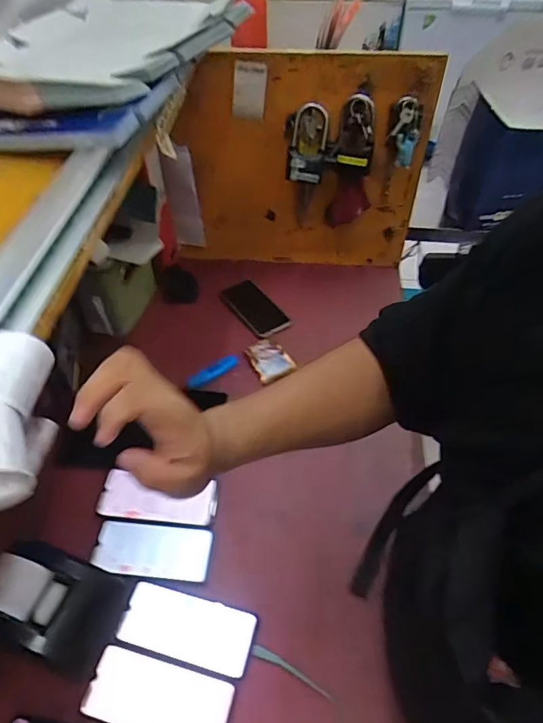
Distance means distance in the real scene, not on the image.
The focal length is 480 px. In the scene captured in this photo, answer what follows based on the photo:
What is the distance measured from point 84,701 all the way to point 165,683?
0.091 meters

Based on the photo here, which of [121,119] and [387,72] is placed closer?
[121,119]

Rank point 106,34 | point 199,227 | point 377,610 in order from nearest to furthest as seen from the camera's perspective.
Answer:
1. point 377,610
2. point 106,34
3. point 199,227

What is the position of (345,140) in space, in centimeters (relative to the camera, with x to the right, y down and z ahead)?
(13.1, -39.0, 84.7)

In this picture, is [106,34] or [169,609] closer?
[169,609]

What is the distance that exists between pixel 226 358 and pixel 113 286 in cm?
25.0

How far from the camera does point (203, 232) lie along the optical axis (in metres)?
1.039

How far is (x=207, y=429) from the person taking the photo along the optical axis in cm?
37.3

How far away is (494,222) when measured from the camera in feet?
3.724

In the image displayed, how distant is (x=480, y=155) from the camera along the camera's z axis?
40.30 inches

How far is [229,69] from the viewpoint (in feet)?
2.569

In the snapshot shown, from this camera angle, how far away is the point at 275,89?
82.8cm

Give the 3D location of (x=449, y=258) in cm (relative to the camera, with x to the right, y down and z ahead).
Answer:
(56.2, -32.4, 151.1)

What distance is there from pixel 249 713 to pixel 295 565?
0.173 meters

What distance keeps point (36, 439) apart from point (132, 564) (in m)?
0.246

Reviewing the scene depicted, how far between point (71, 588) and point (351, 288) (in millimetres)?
835

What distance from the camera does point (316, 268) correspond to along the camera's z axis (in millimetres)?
1109

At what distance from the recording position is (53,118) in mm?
490

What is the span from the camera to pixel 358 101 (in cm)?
80.9

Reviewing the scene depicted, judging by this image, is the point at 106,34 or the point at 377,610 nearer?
the point at 377,610

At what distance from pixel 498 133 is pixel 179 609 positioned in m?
1.056

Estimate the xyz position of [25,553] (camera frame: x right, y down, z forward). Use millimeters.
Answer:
(-295, 230, 574)

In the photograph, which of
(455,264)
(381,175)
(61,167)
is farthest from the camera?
(455,264)
